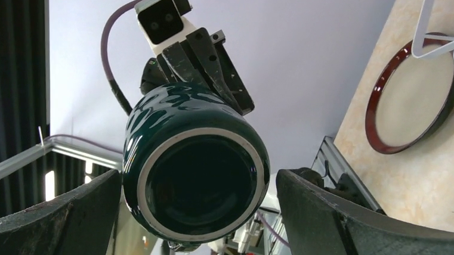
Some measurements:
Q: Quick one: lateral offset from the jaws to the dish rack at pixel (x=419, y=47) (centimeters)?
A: Close to 23.8 centimetres right.
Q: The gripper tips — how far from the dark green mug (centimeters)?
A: About 1.6 centimetres from the dark green mug.
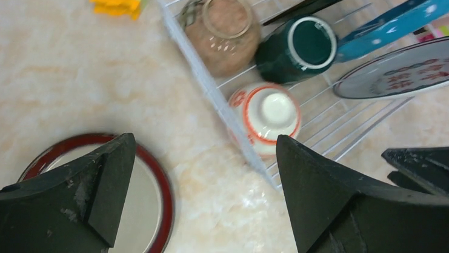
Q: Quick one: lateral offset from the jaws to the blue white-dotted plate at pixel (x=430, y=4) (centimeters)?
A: Close to 24.2 centimetres right.
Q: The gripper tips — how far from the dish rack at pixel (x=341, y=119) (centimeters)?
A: About 38.3 centimetres from the dish rack.
